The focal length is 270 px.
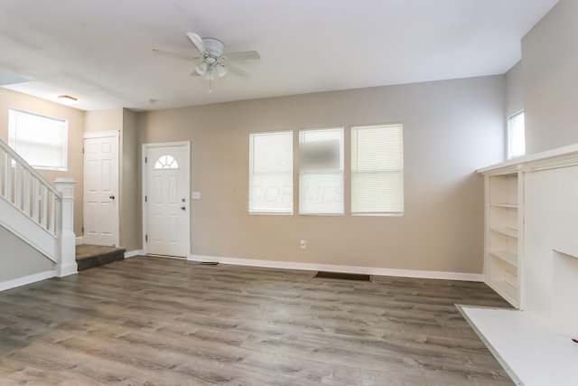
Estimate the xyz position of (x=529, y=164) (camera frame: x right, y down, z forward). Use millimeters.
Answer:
(2314, -269, 2559)

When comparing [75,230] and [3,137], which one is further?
[75,230]

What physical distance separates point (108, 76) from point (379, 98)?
12.5ft

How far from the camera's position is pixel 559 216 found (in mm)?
2188

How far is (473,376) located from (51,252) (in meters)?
5.10

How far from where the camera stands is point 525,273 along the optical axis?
2650mm

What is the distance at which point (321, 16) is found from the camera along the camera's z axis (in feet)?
7.86

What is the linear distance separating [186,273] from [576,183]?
14.6 ft

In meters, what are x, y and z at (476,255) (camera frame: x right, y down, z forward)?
(2.57, 0.85, 3.65)

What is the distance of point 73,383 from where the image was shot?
1681 mm

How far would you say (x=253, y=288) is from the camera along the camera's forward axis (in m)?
3.40

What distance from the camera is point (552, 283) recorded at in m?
2.27

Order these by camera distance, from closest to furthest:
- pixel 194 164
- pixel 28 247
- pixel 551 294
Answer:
pixel 551 294 < pixel 28 247 < pixel 194 164

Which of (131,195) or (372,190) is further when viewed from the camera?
(131,195)

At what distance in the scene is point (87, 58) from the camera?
10.2 feet

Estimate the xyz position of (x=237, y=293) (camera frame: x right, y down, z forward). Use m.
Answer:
(-0.63, 1.22, 3.24)

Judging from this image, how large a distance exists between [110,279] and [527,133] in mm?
5419

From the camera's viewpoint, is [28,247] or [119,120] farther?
[119,120]

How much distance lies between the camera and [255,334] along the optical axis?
2.29 metres

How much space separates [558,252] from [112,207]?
6.20 m

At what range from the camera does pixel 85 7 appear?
228cm

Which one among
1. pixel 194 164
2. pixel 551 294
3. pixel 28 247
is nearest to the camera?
pixel 551 294

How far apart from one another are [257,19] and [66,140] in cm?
459
